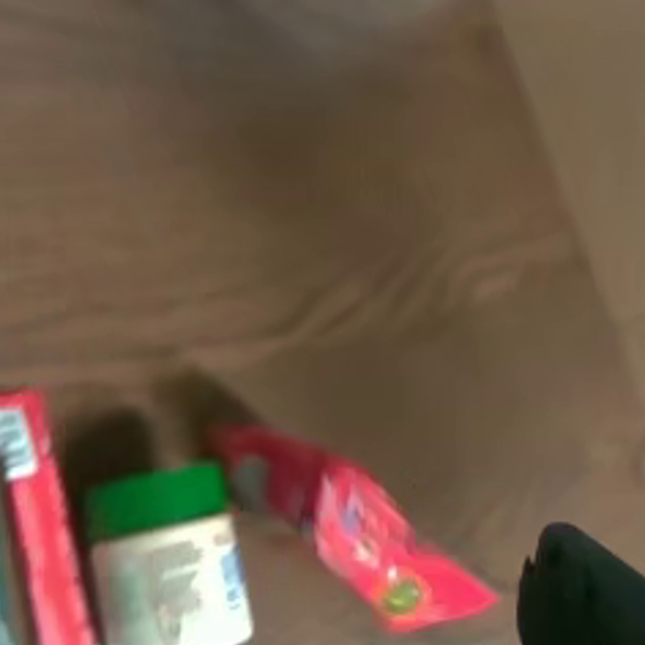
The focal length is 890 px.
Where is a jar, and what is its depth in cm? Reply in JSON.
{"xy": [170, 583], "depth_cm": 38.4}
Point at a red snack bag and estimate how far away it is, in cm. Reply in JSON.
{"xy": [291, 479], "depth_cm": 45.2}
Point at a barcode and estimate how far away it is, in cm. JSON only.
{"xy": [6, 419], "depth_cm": 41.6}
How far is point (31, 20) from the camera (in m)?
0.521
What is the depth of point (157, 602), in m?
0.382
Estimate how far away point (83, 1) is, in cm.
55.5
